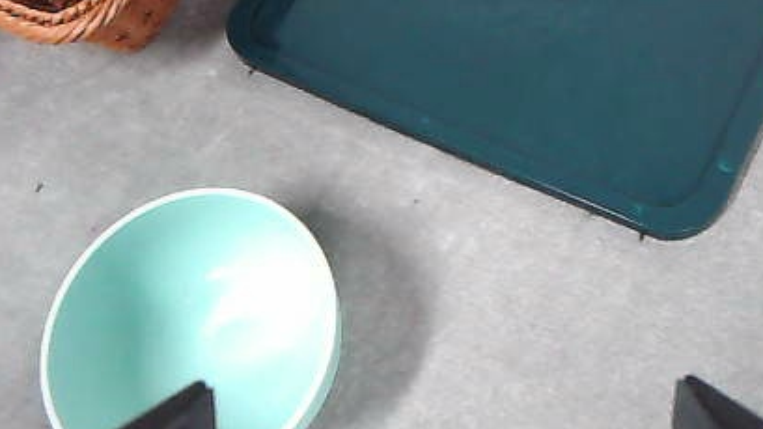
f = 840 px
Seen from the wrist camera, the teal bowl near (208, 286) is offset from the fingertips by 109 millimetres left.
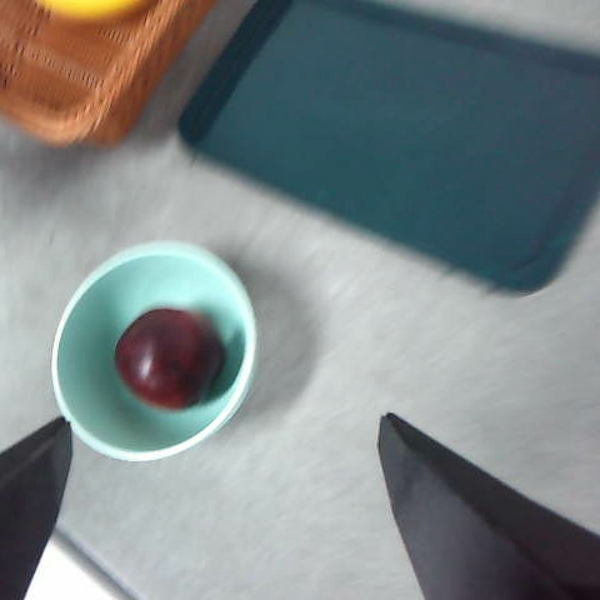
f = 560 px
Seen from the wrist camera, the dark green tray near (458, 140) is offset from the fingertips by 141 millimetres right.
